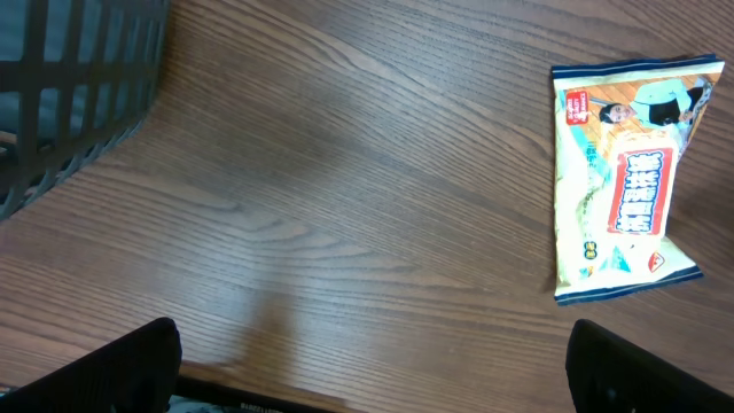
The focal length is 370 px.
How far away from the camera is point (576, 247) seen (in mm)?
389

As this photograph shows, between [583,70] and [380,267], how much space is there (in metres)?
0.261

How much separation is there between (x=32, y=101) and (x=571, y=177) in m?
0.393

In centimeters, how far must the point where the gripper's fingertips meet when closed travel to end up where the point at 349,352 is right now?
33.1

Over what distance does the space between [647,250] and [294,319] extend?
385 millimetres

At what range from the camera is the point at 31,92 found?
0.424ft

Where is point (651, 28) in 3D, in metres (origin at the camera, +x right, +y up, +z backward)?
(0.252, 0.160, -0.328)

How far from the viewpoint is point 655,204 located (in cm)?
38.2

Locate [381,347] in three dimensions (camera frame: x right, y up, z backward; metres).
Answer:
(0.014, -0.151, -0.404)

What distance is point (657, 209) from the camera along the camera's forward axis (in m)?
0.385

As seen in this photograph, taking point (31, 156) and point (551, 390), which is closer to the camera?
point (31, 156)

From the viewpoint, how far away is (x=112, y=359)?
0.244 ft

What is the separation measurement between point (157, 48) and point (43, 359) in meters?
0.324

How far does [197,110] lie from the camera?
302 mm

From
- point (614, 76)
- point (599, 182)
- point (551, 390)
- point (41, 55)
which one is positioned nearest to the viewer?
point (41, 55)

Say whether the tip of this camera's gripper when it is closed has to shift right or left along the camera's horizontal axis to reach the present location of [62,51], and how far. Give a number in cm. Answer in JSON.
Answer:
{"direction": "left", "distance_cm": 11.6}

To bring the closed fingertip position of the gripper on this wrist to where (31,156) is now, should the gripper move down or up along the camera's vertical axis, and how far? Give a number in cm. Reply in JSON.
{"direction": "up", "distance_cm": 5.3}

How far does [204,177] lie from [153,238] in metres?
0.076

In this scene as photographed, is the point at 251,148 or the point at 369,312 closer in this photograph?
the point at 251,148

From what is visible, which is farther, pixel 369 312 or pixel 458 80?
pixel 369 312

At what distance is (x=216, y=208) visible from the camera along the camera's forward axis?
13.03 inches

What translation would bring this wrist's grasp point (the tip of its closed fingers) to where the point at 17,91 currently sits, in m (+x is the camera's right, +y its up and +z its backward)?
(-0.116, 0.072, -0.028)

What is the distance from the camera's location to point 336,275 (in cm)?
36.8

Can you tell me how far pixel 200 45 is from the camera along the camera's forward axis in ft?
0.942

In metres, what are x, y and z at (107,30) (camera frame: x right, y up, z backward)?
(-0.124, 0.084, -0.174)

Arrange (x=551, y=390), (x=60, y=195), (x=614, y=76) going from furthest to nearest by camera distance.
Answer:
(x=551, y=390)
(x=614, y=76)
(x=60, y=195)

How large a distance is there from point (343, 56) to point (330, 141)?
0.070 m
